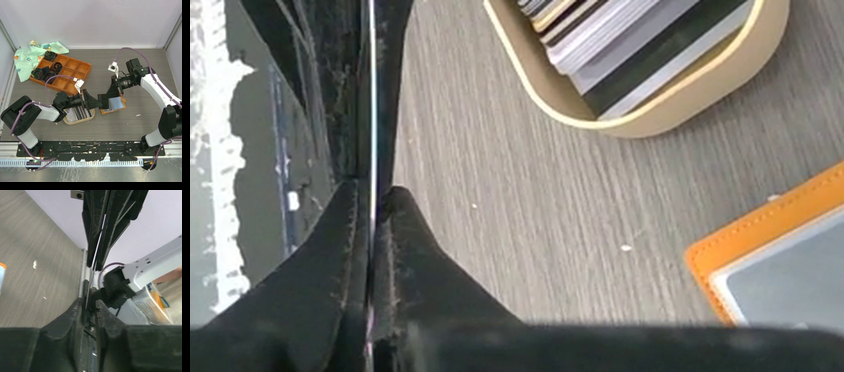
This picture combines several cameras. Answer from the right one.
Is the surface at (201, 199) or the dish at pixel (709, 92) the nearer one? The dish at pixel (709, 92)
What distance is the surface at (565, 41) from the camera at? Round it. Approximately 32 centimeters
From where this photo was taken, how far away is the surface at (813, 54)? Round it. Approximately 30 centimeters
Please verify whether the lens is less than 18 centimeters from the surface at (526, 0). No
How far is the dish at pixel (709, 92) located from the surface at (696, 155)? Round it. Approximately 3 centimeters
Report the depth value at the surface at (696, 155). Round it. Approximately 32 centimeters
